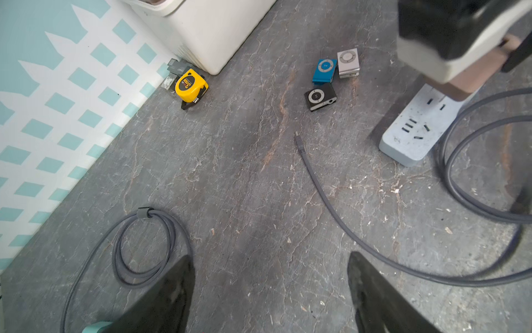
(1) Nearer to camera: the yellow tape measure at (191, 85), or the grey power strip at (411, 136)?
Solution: It's the grey power strip.
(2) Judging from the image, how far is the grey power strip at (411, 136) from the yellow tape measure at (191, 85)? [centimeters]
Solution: Just about 35.2 cm.
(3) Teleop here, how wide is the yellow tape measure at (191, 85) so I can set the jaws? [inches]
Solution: I'd estimate 2.1 in.
